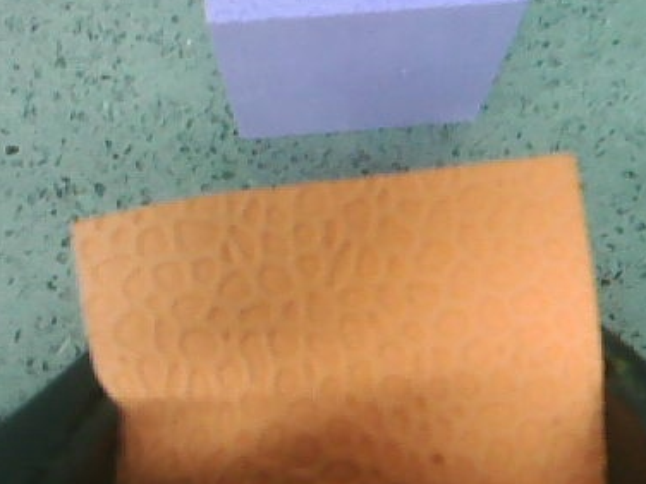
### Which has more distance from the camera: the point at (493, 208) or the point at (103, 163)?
the point at (103, 163)

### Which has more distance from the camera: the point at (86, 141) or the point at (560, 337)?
the point at (86, 141)

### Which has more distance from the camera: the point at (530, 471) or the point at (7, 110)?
the point at (7, 110)

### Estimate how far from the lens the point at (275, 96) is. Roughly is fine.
approximately 18 cm

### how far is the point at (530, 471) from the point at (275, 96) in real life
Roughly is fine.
approximately 11 cm

